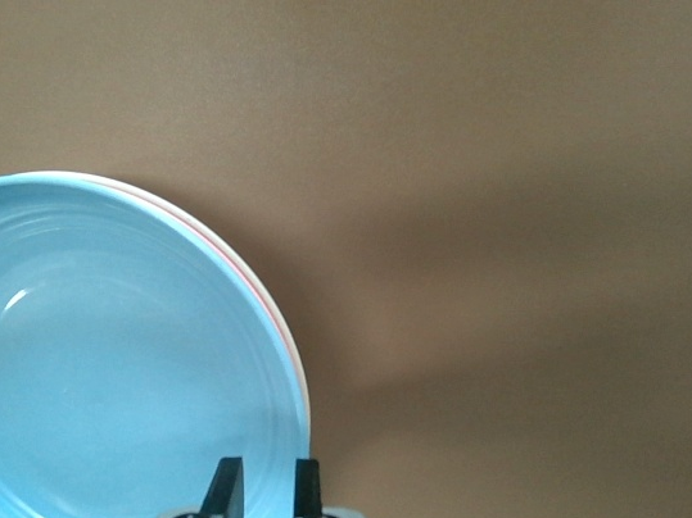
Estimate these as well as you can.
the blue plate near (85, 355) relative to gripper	71 millimeters to the left, 40 millimeters up, 28 millimeters forward
